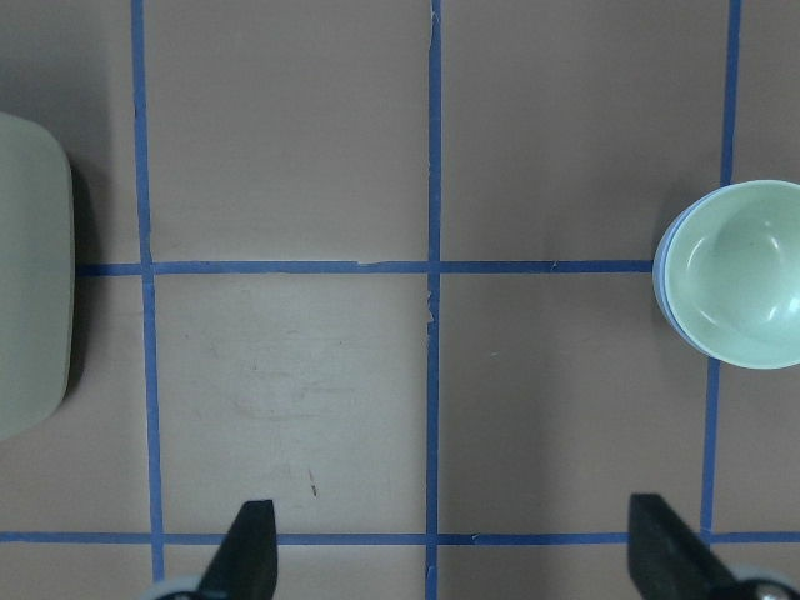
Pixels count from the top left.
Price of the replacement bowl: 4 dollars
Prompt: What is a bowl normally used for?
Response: A bowl is normally used for holding food or liquids.

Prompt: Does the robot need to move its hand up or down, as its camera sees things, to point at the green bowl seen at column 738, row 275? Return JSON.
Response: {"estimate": "up"}

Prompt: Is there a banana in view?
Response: No, there is no banana in view.

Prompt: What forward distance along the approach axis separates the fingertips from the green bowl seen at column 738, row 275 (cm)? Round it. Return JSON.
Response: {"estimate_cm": 33}

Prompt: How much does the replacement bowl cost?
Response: The replacement bowl costs 4 dollars.

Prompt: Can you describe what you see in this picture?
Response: I see a grey-brown surface marked with a grid of blue lines, with a pale green bowl on the right, part of a pale rounded object on the left, and dark gripper fingers at the bottom.

